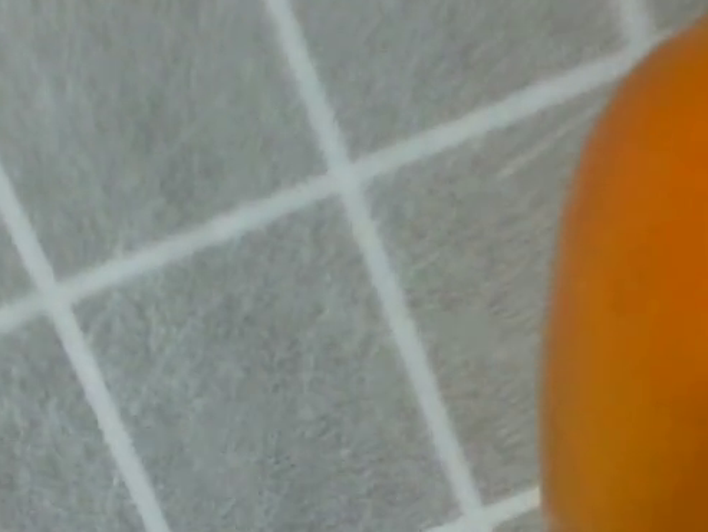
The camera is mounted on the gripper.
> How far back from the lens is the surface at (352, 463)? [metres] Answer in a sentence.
The camera is separated from the surface at (352, 463) by 0.183 metres.
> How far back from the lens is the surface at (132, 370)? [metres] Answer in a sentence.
The camera is separated from the surface at (132, 370) by 0.178 metres.
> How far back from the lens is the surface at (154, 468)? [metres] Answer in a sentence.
The camera is separated from the surface at (154, 468) by 0.181 metres.
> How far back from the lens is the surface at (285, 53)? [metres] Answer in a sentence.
The camera is separated from the surface at (285, 53) by 0.173 metres.
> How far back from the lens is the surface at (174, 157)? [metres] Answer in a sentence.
The camera is separated from the surface at (174, 157) by 0.174 metres.
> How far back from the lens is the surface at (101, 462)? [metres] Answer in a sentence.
The camera is separated from the surface at (101, 462) by 0.180 metres.
